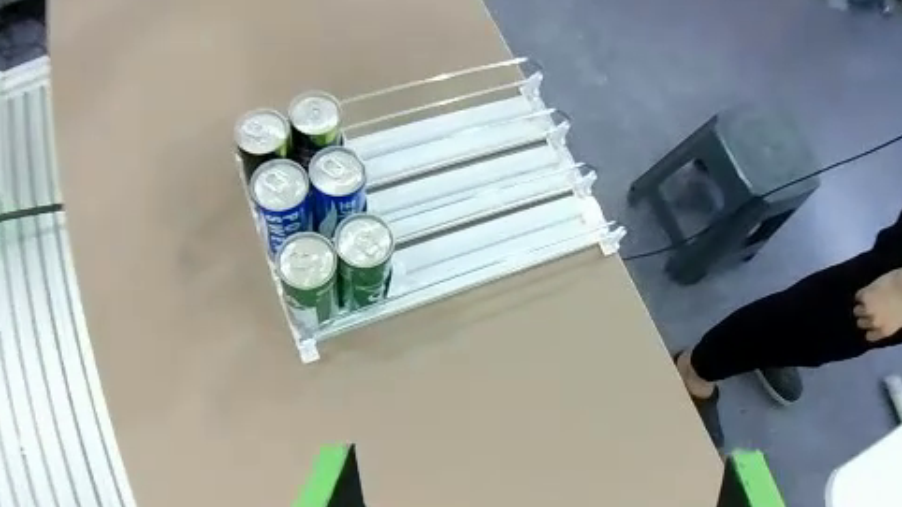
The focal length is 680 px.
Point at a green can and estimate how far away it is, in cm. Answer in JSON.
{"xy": [365, 242], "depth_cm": 57.1}
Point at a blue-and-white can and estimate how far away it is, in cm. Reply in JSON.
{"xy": [277, 184], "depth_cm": 56.9}
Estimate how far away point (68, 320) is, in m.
0.72
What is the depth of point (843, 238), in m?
2.05
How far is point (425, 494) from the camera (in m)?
0.64
